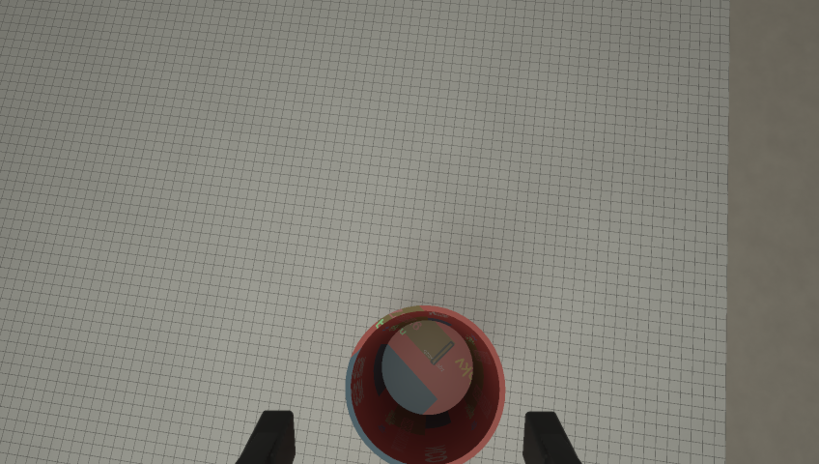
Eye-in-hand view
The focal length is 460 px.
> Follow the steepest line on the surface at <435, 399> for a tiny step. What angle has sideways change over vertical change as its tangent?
90°
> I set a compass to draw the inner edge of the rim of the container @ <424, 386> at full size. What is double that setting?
9.1 centimeters
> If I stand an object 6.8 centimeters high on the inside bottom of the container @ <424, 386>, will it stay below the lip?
yes
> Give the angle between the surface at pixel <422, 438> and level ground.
87°
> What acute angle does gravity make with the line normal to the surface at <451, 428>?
87°
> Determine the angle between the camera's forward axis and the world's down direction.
11°
